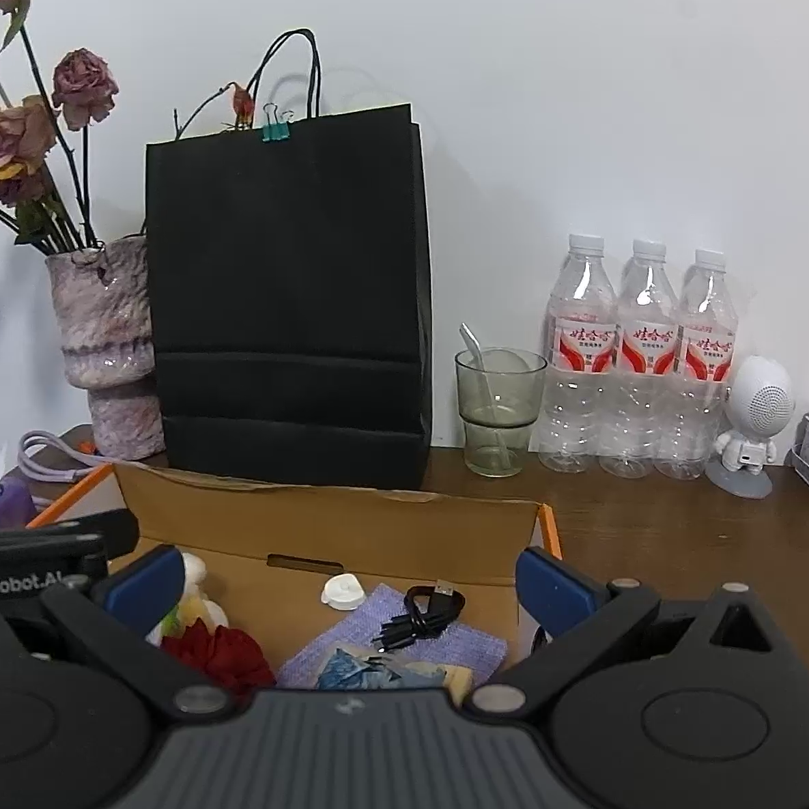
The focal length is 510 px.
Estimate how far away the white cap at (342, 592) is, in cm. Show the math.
Real span ~ 2.9 cm
Endpoints: (321, 592), (365, 592)
Span in pixels = 365 - 321 = 44 px
Distance from the camera = focal length * real span / span in pixels = 510 * 2.9 / 44 = 33.6 cm
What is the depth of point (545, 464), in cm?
48.7
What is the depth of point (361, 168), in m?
0.352
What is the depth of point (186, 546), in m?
0.386
